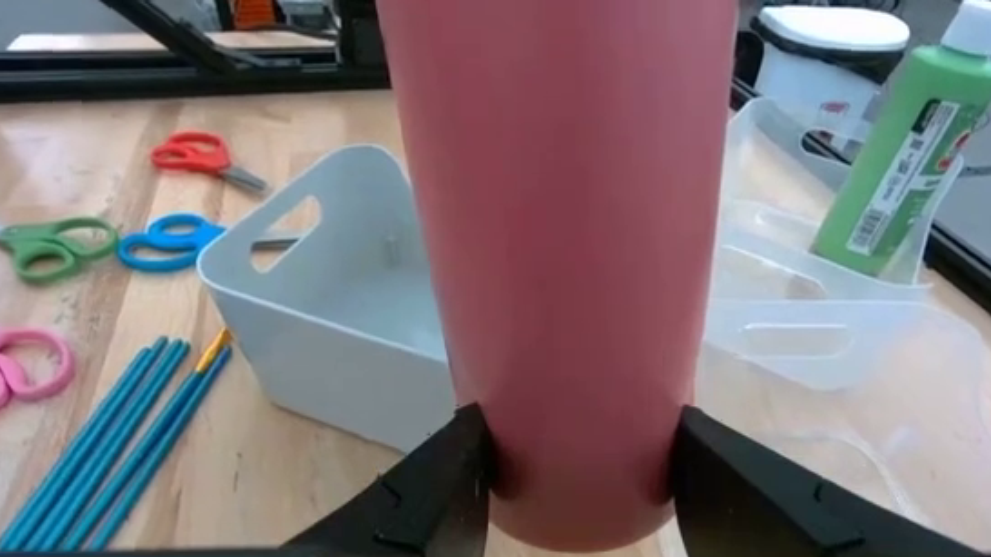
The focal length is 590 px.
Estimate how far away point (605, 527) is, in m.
0.101
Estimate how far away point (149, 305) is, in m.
0.336
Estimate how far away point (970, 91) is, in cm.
31.5
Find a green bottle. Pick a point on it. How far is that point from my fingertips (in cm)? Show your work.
Where the fingertips would meet: pixel (577, 430), depth ~ 10.9 cm
Green bottle: pixel (946, 80), depth ~ 31.6 cm
Ahead = object depth - fingertip depth = 31.6 - 10.9 = 20.7 cm
Right of the fingertips ~ 22.0 cm
Down from the fingertips ~ -15.3 cm
Distance = sqrt(ahead**2 + right**2 + down**2) = sqrt(20.7**2 + 22.0**2 + (-15.3)**2) = 33.9 cm
